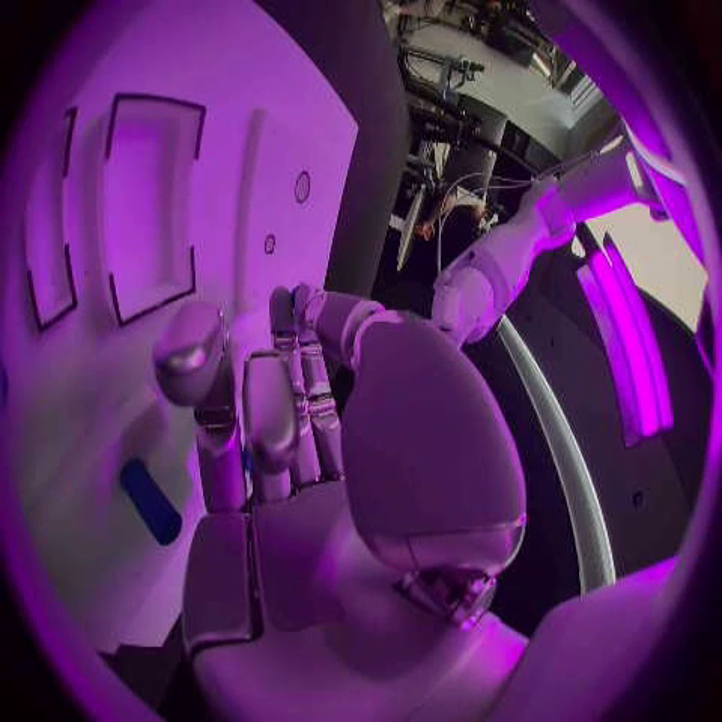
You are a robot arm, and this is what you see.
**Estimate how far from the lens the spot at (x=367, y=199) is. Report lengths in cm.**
32.4 cm.

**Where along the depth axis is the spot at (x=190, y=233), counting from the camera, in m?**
0.077 m.

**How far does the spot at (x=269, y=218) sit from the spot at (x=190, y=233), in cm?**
6.5 cm.

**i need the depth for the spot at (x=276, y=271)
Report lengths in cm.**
16.2 cm.

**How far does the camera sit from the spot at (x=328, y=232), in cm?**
23.2 cm.

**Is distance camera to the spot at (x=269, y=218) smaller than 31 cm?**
Yes.

